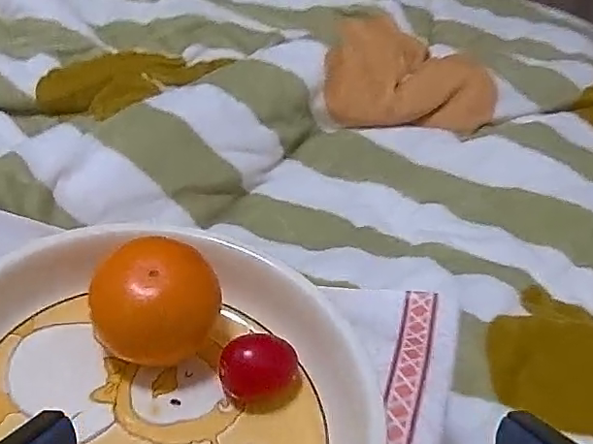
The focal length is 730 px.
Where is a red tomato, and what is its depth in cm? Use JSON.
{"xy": [257, 368], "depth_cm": 31.8}
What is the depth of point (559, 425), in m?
0.463
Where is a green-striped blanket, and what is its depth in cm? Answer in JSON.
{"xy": [144, 48], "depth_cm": 87.3}
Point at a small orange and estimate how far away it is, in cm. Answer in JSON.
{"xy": [154, 298], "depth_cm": 30.7}
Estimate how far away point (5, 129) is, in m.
0.742
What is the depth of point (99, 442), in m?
0.300
